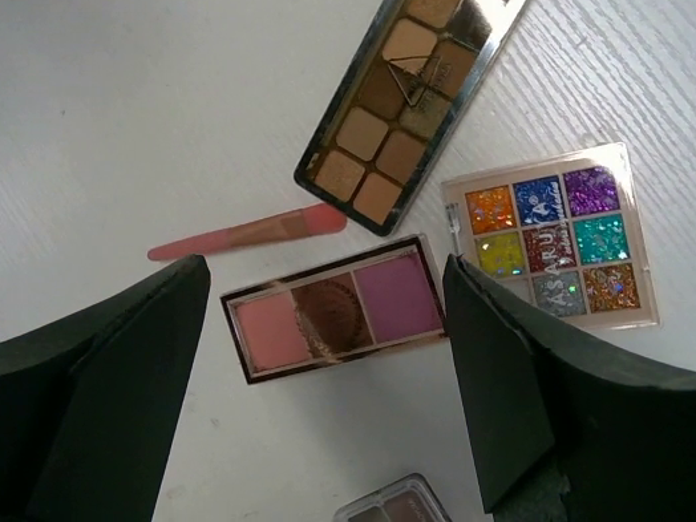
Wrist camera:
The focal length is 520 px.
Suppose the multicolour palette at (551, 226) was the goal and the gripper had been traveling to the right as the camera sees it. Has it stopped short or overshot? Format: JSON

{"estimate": "stopped short"}

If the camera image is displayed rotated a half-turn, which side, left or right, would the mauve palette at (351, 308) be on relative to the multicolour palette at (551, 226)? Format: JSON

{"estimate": "right"}

